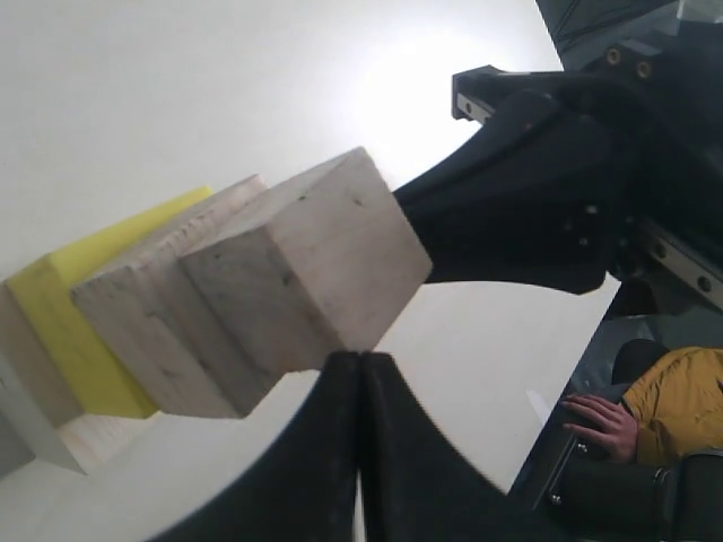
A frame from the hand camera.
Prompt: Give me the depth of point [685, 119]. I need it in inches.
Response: around 6.1 in

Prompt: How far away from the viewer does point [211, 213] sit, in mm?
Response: around 148 mm

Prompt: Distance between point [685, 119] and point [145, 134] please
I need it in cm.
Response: around 29.4 cm

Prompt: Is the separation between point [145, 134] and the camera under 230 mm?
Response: no

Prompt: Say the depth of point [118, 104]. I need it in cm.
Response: around 33.8 cm

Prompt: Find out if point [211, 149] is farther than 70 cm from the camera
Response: no

